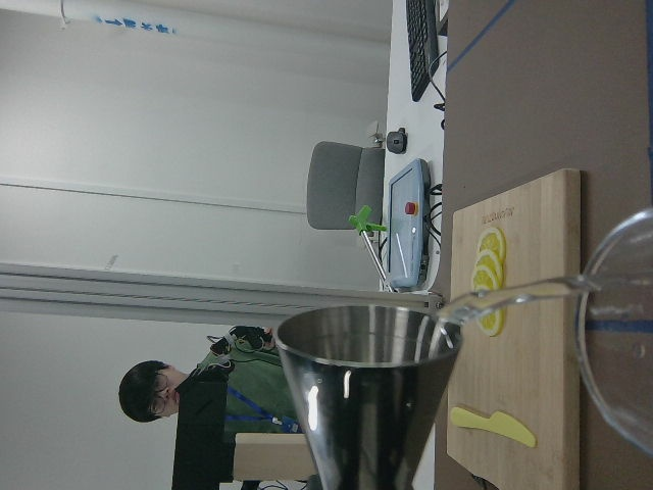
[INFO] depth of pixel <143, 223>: 2.5 metres
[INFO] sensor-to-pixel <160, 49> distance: 2.7 metres
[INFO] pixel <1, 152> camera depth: 2.5 metres
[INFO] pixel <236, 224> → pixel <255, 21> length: 1.1 metres
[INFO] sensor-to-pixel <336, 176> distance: 2.4 metres
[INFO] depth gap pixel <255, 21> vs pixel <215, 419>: 1.2 metres
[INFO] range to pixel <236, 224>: 2.6 metres
